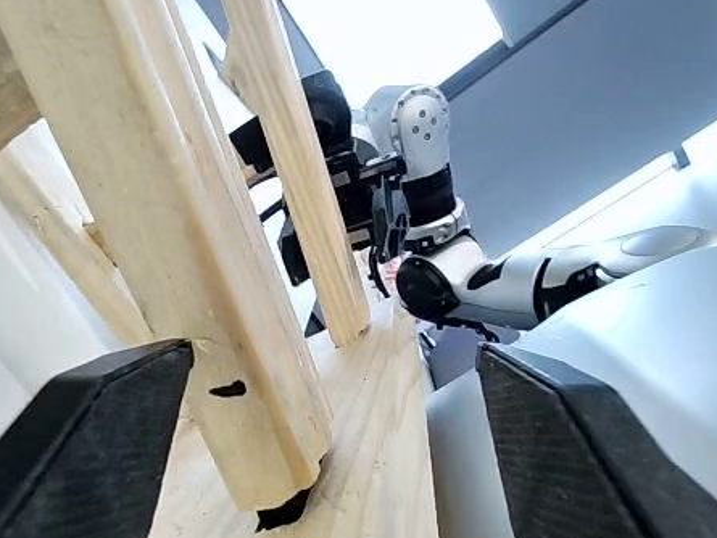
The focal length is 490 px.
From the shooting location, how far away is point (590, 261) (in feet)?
1.368

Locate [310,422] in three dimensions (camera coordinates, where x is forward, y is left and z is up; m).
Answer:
(0.121, 0.012, -0.039)

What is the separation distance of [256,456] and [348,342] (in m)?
0.204

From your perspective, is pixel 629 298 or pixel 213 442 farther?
pixel 629 298

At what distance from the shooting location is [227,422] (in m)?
0.110

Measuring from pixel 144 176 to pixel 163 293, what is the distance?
0.083ft

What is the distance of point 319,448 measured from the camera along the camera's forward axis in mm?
122

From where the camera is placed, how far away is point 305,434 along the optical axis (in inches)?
4.57

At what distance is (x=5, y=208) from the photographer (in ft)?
0.950

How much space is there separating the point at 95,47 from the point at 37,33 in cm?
1.4

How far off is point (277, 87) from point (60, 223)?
157 millimetres

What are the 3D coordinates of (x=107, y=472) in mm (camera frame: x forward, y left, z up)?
(67, 36, -29)

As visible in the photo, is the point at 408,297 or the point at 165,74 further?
the point at 408,297

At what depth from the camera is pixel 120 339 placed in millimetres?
314

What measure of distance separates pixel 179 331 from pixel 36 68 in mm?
62

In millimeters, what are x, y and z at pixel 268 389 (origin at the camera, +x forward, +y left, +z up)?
(109, 21, -27)

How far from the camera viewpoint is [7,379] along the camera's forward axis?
0.773 feet

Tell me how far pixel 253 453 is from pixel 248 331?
2.9cm

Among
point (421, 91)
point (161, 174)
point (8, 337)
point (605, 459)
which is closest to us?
point (605, 459)

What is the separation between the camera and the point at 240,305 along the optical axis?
10.8cm

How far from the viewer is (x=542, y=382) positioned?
0.250ft

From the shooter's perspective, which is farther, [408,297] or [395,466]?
[408,297]

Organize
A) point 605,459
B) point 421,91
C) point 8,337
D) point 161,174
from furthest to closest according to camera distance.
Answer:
point 421,91
point 8,337
point 161,174
point 605,459
